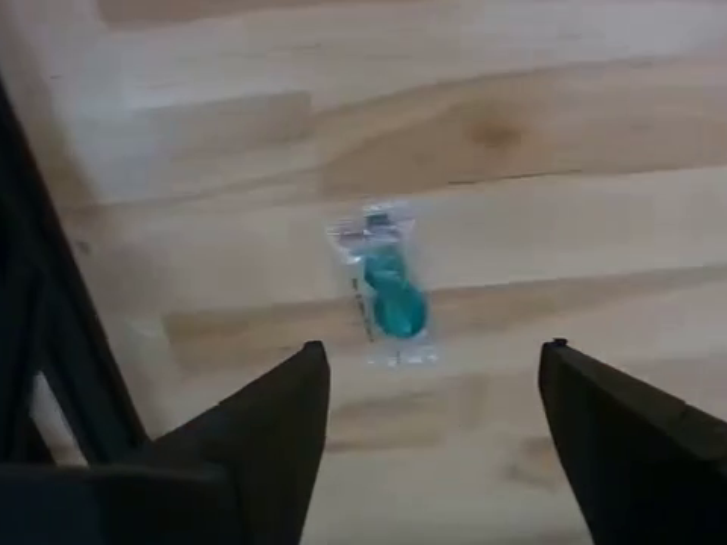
- camera distance difference the point at 658,268 vs the point at 147,451 (millimetres): 143
- direct distance the point at 147,451–the point at 658,268 (millimetres): 214
- viewer distance to the point at 658,200 (millimetres): 194
